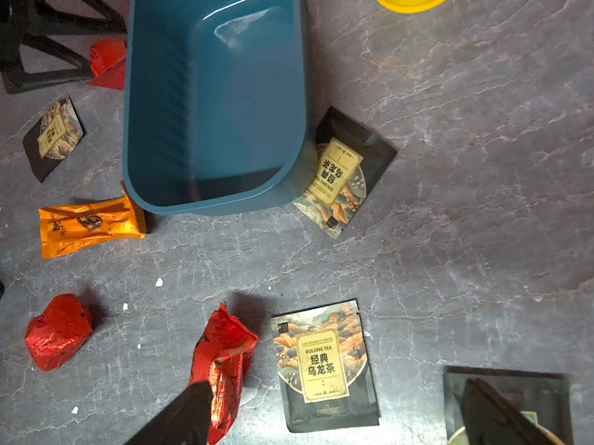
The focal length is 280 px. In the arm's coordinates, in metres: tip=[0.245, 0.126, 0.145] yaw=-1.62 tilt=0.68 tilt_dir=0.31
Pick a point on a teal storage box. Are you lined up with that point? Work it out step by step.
Teal storage box: pixel (221, 149)
Going straight down, the gripper lands at: (380, 337)
Gap right in the image ≈ -0.157 m
Gap up in the image ≈ 0.166 m
Image right, in the arm's axes = (cos(yaw), sin(yaw)) = (cos(-1.62), sin(-1.62)) = (-0.049, -0.999)
Image up, in the arm's axes = (-sin(yaw), cos(yaw)) = (0.999, -0.049)
Move = gap right × image right + gap up × image up = -0.157 × (-0.049, -0.999) + 0.166 × (0.999, -0.049) = (0.174, 0.149) m
New position = tip + move = (0.245, 0.126) + (0.174, 0.149) = (0.419, 0.275) m
Length of the move = √(0.174² + 0.149²) = 0.229 m
Lined up (within 0.02 m)? 0.229 ≥ 0.02, so no
